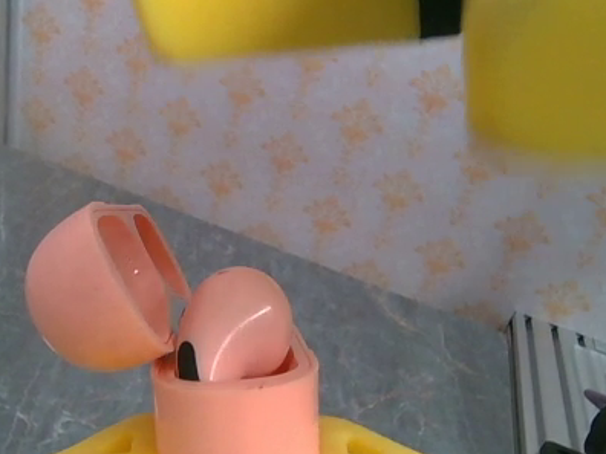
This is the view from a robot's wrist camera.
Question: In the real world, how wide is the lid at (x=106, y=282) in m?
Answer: 0.019 m.

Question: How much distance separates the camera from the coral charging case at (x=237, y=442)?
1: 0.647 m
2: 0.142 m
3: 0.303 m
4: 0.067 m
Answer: 4

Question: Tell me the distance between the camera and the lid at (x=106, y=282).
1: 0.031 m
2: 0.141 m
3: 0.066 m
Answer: 3

